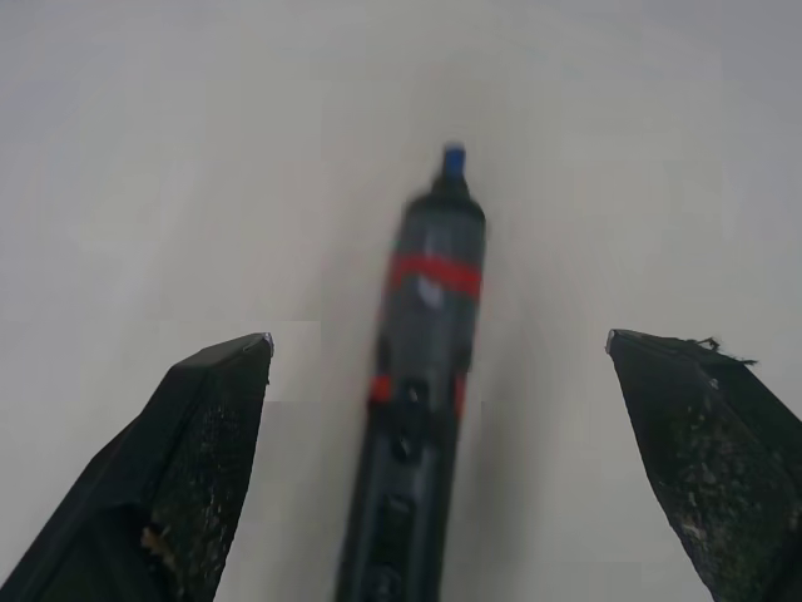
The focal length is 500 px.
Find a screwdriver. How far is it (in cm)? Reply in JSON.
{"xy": [420, 376], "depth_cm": 15.7}
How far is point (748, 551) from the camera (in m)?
0.064
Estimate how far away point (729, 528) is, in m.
0.067
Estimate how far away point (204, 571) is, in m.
0.068
